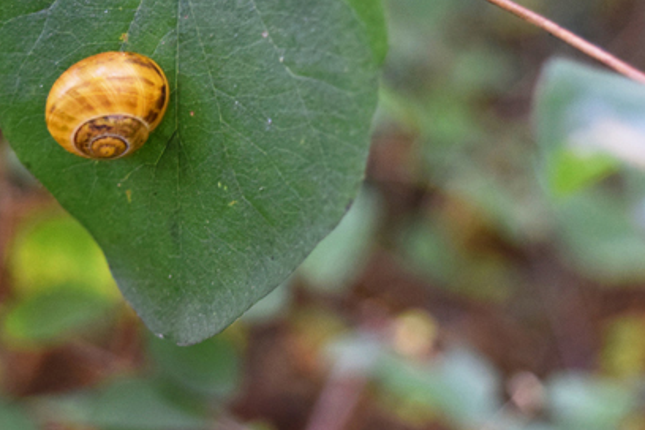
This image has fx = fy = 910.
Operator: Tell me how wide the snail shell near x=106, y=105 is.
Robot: Around 1.4 centimetres.
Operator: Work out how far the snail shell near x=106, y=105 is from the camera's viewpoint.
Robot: Around 9.2 centimetres.
